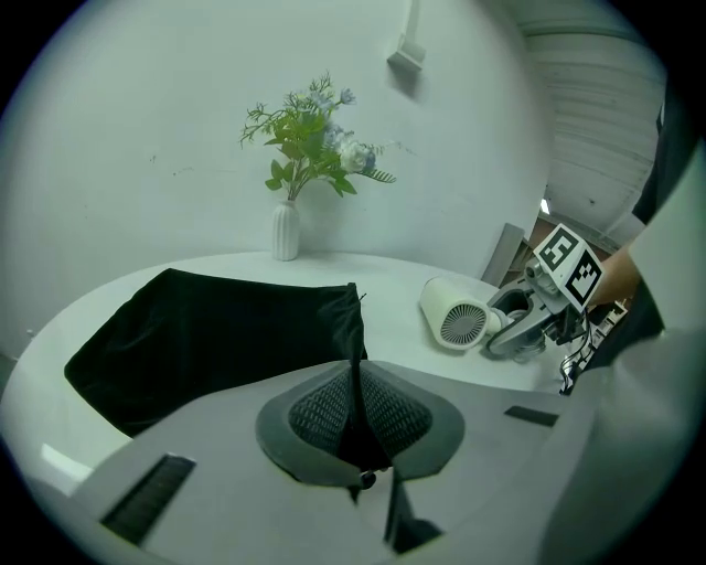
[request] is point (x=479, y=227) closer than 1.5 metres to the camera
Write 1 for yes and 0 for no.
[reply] 1
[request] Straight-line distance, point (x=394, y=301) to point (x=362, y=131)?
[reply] about 0.406 metres
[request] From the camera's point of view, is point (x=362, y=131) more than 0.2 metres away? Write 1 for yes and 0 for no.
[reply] 1
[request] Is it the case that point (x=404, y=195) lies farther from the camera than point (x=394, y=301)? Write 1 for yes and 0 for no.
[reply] 1
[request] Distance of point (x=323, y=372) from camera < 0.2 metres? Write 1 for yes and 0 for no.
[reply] 1
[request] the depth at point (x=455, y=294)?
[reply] about 0.191 metres
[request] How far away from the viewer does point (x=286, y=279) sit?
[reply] about 0.295 metres
